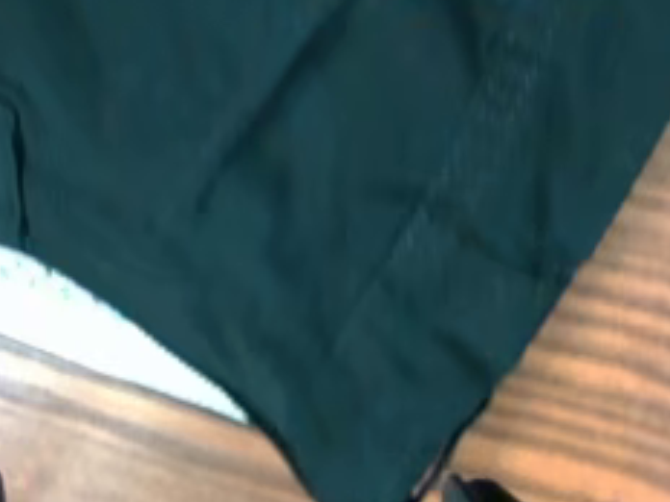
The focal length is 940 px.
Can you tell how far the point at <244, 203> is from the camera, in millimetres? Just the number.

225

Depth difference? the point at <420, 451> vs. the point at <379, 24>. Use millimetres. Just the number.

51

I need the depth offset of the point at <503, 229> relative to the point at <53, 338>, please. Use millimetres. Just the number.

-69

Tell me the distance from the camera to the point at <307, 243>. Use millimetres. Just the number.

225

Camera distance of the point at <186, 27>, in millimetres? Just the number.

203

